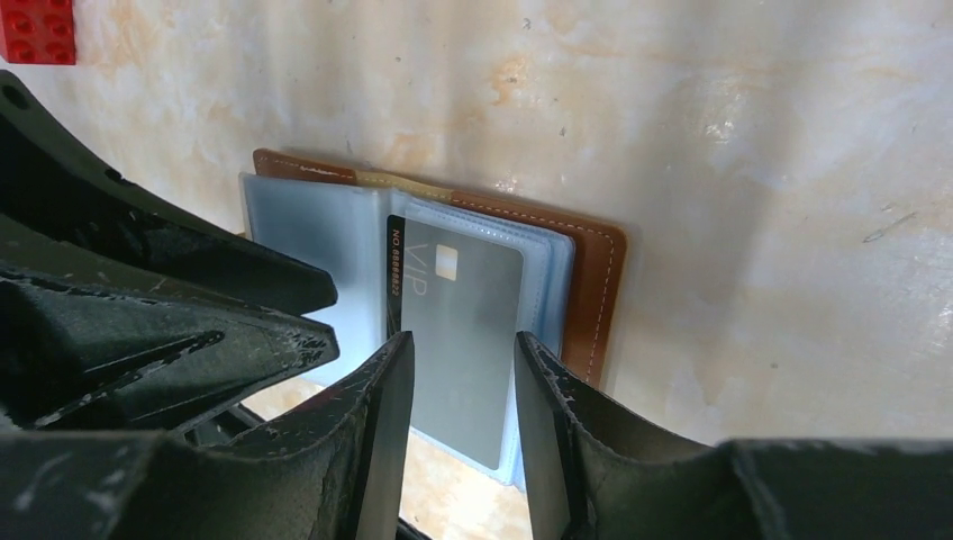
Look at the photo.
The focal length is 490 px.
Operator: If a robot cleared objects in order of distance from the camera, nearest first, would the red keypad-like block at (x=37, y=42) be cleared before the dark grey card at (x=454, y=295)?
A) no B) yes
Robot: A)
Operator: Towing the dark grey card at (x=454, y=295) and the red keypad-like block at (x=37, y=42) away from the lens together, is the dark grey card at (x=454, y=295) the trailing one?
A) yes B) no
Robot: A)
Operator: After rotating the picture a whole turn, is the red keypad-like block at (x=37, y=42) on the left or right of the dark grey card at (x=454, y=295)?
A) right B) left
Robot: B)
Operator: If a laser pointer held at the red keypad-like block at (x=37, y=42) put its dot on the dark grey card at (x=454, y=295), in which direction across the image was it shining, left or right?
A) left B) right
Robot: B)
